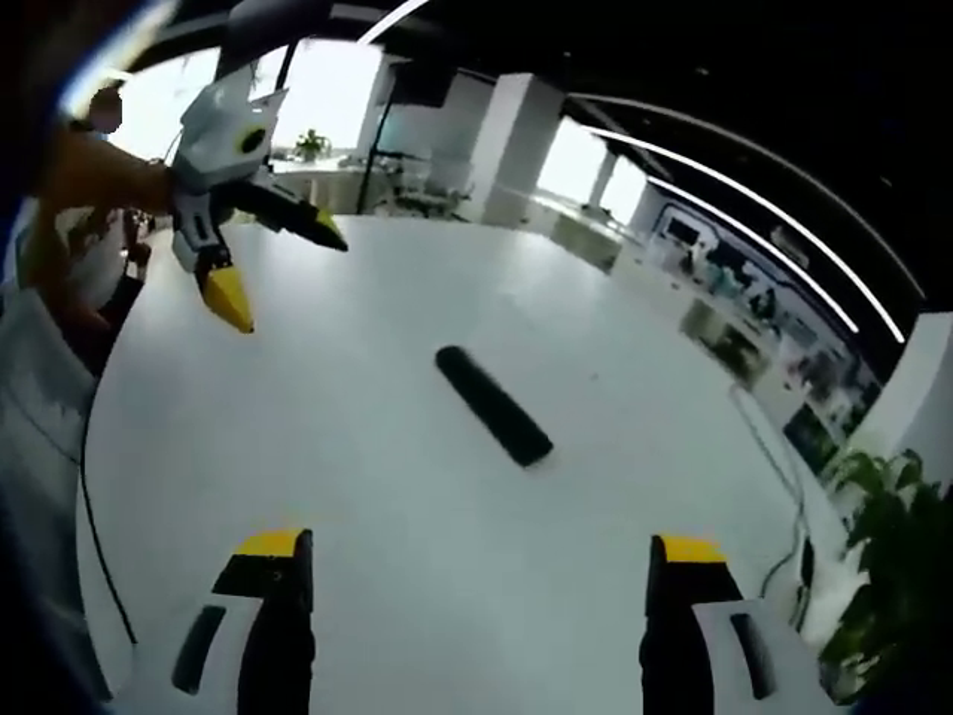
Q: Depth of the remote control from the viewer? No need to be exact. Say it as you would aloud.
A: twelve inches
